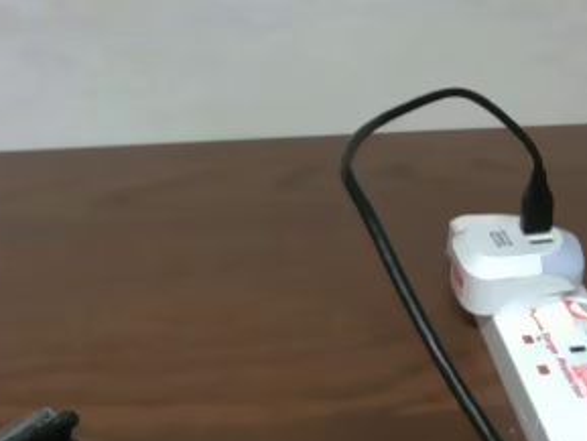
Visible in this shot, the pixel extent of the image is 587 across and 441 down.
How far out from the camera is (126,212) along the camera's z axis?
0.512 metres

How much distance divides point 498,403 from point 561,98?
39.4cm

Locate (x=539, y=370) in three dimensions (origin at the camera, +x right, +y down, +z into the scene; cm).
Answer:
(11.8, 7.2, 30.2)

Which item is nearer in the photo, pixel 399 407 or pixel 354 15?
pixel 399 407

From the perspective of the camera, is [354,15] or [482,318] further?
[354,15]

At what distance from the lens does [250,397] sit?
0.334 m

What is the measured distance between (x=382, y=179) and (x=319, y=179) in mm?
51

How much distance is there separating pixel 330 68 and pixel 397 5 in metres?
0.080

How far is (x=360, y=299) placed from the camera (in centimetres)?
39.4

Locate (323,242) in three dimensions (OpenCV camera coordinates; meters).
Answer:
(0.022, 0.015, 0.452)

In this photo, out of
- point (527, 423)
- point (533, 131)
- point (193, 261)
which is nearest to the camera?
point (527, 423)

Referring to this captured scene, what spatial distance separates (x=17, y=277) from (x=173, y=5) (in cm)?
25.6

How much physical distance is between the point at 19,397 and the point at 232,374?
0.106m

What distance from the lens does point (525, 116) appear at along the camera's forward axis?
2.022 feet

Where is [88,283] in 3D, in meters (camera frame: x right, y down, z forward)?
(-0.126, 0.040, 0.434)

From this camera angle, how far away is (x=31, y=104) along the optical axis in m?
0.604

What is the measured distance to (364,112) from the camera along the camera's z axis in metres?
0.614

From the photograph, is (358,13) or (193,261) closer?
(193,261)

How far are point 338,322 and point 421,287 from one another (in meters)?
0.060

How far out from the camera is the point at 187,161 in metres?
0.586

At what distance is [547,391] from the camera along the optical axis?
29.0cm

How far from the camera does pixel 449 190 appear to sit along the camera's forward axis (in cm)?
50.7

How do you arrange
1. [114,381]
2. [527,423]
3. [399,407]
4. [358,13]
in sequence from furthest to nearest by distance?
[358,13]
[114,381]
[399,407]
[527,423]
